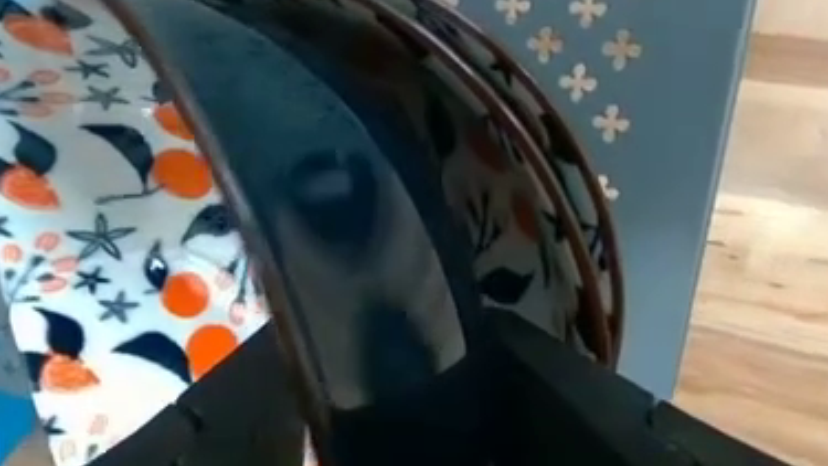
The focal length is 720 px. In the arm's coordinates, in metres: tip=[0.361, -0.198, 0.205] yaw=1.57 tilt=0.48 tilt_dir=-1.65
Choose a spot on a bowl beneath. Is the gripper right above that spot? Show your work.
Bowl beneath: at (539, 195)
Spot straight below the gripper: (602, 118)
Error right in the image ≈ 0.015 m (as if seen from straight overhead; perspective puts the point's pixel left of the landing spot)
Error up in the image ≈ 0.021 m (as if seen from straight overhead; perspective puts the point's pixel below the landing spot)
Image right, in the arm's axes = (cos(yaw), sin(yaw)) = (cos(1.57), sin(1.57)) = (0.001, 1.000)
Image up, in the arm's axes = (-sin(yaw), cos(yaw)) = (-1.000, 0.001)
Move = error right × image right + error up × image up = 0.015 × (0.001, 1.000) + 0.021 × (-1.000, 0.001) = (-0.021, 0.015) m
Target = tip + move = (0.361, -0.198) + (-0.021, 0.015) = (0.340, -0.183) m
Length of the move = √((-0.021)² + 0.015²) = 0.026 m
Lined up (within 0.02 m)? 0.026 ≥ 0.02, so no
